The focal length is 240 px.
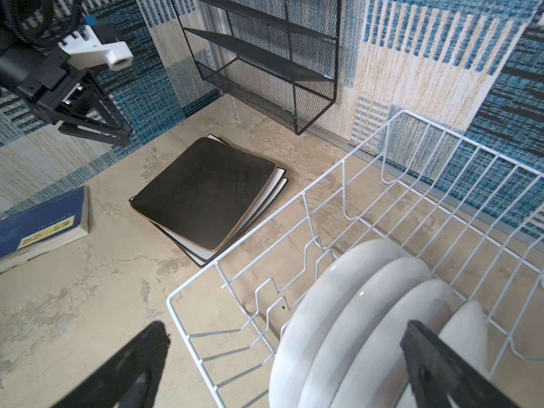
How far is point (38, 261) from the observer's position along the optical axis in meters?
0.465

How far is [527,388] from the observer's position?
27.2 centimetres

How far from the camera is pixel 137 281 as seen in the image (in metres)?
0.417

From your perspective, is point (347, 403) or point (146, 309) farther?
point (146, 309)

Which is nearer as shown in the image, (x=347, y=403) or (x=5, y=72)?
(x=347, y=403)

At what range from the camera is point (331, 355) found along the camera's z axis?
6.64 inches

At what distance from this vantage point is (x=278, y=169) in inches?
18.49

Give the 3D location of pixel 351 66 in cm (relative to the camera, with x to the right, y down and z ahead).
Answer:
(15.4, -24.8, 45.8)

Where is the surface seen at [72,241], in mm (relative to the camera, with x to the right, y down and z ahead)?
(-370, 65, 479)

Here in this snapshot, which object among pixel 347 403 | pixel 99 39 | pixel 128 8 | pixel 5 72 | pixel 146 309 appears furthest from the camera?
pixel 128 8

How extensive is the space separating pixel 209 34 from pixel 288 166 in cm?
31.2

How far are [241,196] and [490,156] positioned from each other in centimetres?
41.3

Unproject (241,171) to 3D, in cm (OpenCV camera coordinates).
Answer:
(-5.7, -6.0, 47.2)

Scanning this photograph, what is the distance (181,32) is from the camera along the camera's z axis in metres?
0.627

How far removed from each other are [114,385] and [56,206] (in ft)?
1.952

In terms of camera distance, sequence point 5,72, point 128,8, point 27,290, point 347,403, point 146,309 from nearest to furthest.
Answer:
point 347,403, point 5,72, point 146,309, point 27,290, point 128,8

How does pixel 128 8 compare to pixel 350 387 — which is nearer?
pixel 350 387

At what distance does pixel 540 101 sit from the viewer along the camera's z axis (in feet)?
0.968

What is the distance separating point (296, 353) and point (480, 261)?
1.154 ft

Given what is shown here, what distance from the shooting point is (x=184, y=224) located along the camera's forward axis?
0.412m

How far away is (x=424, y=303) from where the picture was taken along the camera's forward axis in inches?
6.91

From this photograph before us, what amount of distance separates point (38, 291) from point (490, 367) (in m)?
0.670

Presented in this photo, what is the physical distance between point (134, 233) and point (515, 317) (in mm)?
612
